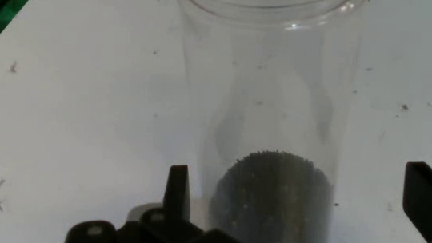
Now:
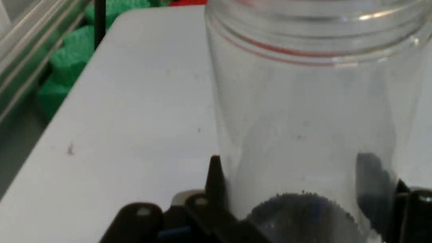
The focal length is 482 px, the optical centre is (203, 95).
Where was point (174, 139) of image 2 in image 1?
[127, 61]
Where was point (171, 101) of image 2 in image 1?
[128, 24]
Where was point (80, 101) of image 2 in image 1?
[30, 21]
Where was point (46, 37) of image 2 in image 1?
out of view
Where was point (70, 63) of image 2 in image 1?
out of view
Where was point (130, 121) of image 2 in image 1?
[81, 42]
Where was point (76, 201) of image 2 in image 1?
[14, 119]
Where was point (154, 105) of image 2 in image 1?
[110, 27]
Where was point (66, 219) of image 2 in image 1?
[1, 136]
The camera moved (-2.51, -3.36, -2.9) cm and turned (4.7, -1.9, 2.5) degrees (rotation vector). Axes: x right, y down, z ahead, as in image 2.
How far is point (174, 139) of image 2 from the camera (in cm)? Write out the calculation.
In image 1: (127, 61)
Lens distortion: small
Corrected for the turn = (127, 61) rotated by (-4.7, 1.9, -2.5) degrees = (143, 104)
Shift in y = 104 - 139 = -35 px
Pixels from centre = 104 - 95 = 9 px
Depth = (focal length * move down - pixels from centre * move ahead) / shift = (482 * (-3.36) - 9 * (-2.9)) / (-35) = (-1619.52 - (-26.1)) / (-35) = -1593.42 / (-35) = 45.5 cm
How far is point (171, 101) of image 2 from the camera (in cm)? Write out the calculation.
In image 1: (128, 24)
Lens distortion: small
Corrected for the turn = (128, 24) rotated by (-4.7, 1.9, -2.5) degrees = (143, 67)
Shift in y = 67 - 101 = -34 px
Pixels from centre = 67 - 95 = -28 px
Depth = (focal length * move down - pixels from centre * move ahead) / shift = (482 * (-3.36) - (-28) * (-2.9)) / (-34) = (-1619.52 - 81.2) / (-34) = -1700.72 / (-34) = 50.0 cm
